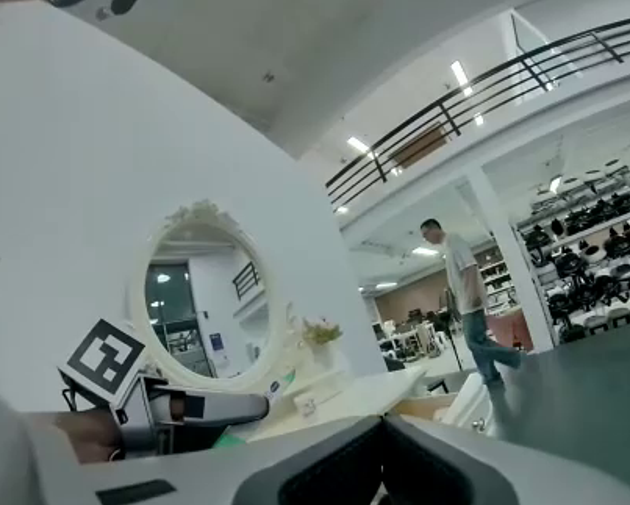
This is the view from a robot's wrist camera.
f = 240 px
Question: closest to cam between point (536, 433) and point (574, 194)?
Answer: point (536, 433)

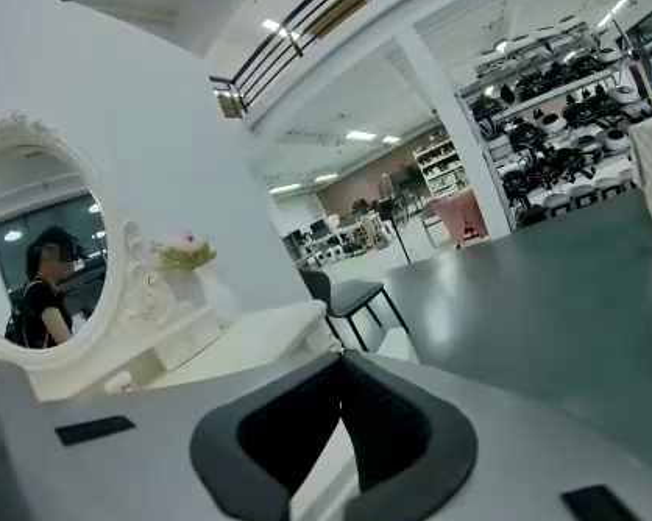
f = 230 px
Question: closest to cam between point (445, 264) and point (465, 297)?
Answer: point (465, 297)

